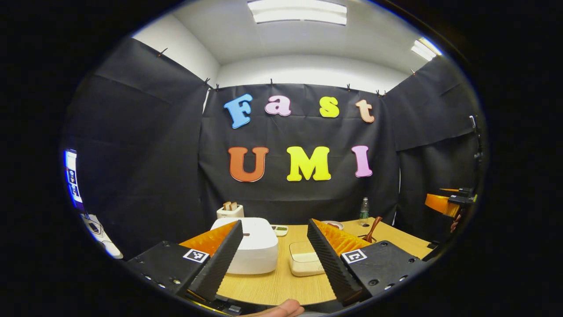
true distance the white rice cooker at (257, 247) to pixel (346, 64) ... 265.6 centimetres
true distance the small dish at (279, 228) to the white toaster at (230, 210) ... 33.8 centimetres
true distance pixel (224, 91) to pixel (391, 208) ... 205.4 centimetres
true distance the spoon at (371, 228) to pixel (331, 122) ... 97.0 centimetres
